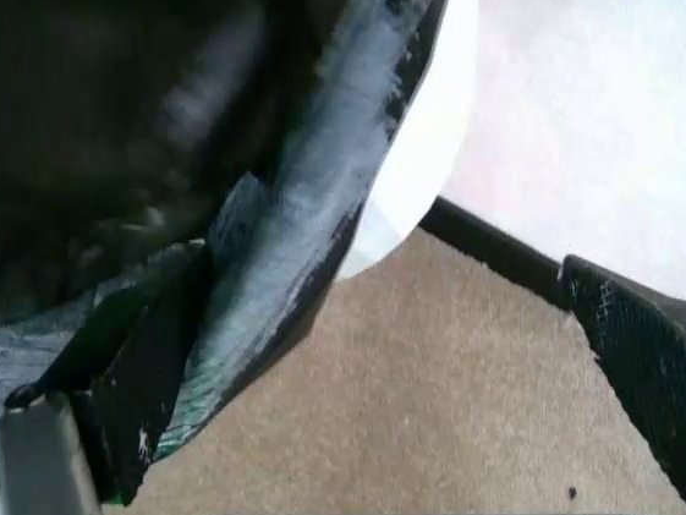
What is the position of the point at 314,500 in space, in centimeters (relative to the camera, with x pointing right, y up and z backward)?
(-2.9, -18.5, -40.2)

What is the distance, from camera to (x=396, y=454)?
1.430ft

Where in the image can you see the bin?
(423, 152)

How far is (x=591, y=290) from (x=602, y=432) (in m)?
0.46

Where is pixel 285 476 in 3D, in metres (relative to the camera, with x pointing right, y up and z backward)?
(-0.060, -0.170, -0.410)

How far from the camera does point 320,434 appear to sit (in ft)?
1.43

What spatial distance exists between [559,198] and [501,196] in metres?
0.07

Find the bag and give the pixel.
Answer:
(258,250)

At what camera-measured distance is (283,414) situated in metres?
0.44

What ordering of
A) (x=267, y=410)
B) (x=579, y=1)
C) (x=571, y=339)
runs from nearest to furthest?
(x=579, y=1) → (x=267, y=410) → (x=571, y=339)

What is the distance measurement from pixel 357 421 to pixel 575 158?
0.33 metres

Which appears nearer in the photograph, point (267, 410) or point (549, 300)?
point (267, 410)

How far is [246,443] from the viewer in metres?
0.42

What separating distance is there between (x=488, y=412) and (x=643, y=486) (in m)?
0.17

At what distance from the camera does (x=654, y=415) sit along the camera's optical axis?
0.283 feet

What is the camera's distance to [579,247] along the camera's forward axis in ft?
1.62

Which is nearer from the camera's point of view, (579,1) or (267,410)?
(579,1)

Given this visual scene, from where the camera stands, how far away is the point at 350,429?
1.449ft

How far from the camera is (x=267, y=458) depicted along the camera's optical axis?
0.42 metres
